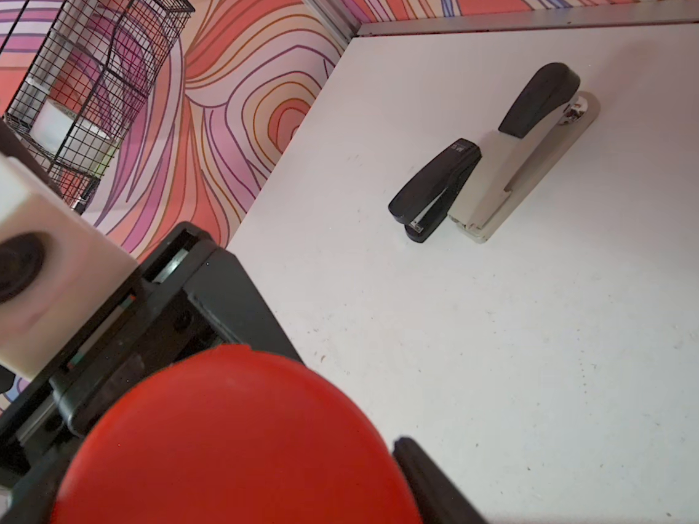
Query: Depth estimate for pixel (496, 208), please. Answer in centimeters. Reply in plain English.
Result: Its depth is about 42.8 cm.
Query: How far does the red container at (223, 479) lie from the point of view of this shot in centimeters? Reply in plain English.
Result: 7.5 cm.
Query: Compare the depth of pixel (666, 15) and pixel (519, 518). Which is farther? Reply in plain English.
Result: Pixel (666, 15) is the more distant one.
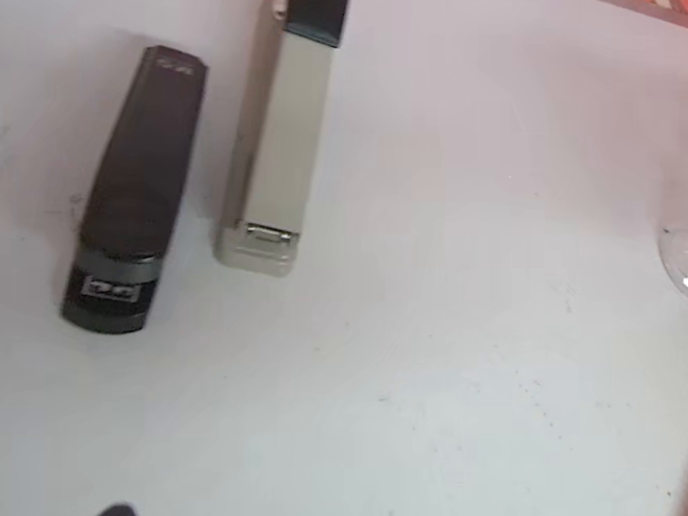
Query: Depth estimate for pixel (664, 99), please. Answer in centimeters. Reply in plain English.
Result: Its depth is about 45.9 cm.
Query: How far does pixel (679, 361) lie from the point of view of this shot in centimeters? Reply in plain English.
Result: 36.7 cm.
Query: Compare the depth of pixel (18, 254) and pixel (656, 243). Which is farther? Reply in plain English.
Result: Pixel (656, 243) is the more distant one.
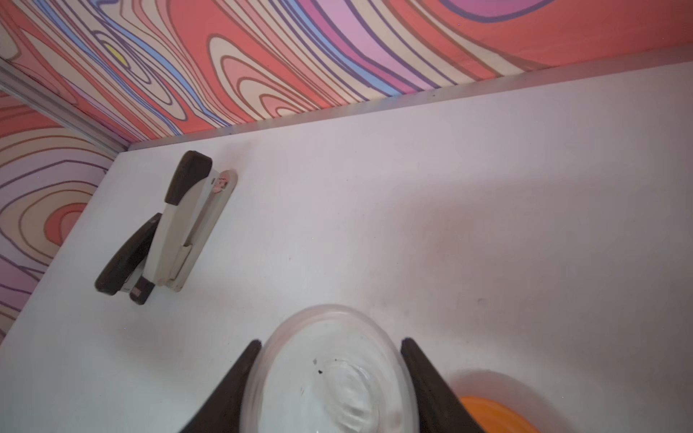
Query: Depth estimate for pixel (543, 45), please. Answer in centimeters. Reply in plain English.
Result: Its depth is about 22.3 cm.
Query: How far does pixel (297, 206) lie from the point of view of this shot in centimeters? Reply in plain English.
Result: 26.7 cm.
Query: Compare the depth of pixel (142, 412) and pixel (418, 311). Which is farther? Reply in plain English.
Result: Pixel (142, 412) is the more distant one.
